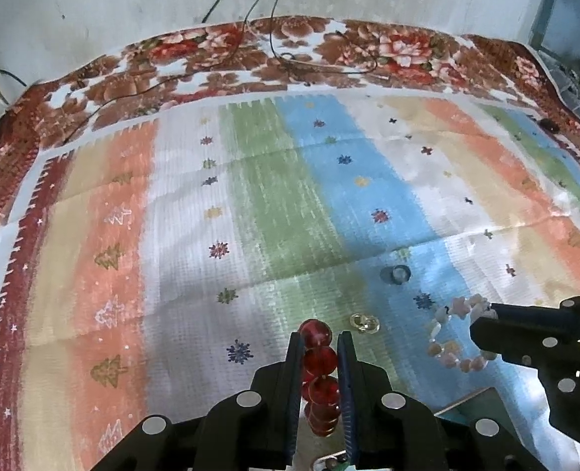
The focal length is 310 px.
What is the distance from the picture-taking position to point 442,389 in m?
0.22

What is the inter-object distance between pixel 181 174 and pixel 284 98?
27.3cm

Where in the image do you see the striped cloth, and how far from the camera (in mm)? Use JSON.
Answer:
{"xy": [265, 199], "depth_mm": 376}

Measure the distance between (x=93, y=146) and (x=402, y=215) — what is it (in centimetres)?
54.7

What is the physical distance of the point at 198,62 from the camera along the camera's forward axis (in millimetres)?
684

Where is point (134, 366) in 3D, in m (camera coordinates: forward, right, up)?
(0.236, -0.145, -0.114)

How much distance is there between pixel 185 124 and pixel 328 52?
0.47 metres

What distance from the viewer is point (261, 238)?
0.34 metres

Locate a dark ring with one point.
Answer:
(398,274)

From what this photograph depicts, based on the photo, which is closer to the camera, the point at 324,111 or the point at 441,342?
the point at 441,342

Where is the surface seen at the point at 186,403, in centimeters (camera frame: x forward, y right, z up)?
(21.7, -9.0, -13.6)

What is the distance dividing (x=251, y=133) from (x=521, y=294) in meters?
0.45

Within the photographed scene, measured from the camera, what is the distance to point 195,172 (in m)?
0.41

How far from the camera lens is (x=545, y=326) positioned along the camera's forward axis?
0.10 m

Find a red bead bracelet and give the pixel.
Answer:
(320, 363)

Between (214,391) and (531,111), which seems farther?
(531,111)

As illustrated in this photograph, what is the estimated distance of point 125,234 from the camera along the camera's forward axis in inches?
13.33

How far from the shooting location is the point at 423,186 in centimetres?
39.3

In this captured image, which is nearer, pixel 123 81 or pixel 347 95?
pixel 347 95

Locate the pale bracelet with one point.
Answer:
(444, 348)

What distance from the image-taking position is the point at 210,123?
0.50 metres
